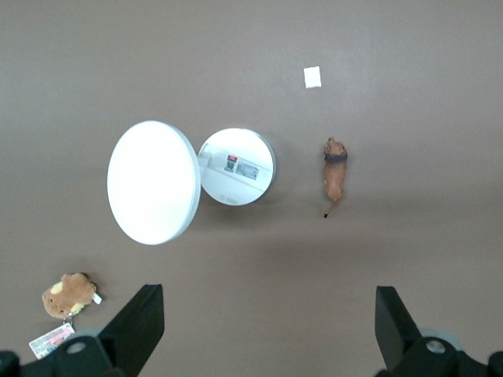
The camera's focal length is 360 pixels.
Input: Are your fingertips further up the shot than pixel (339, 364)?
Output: yes
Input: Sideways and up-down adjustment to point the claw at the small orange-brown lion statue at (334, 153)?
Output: 7 cm to the right, then 4 cm up
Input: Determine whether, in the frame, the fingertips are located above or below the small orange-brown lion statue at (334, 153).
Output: below
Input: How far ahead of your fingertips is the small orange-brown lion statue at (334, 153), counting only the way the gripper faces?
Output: 33 cm
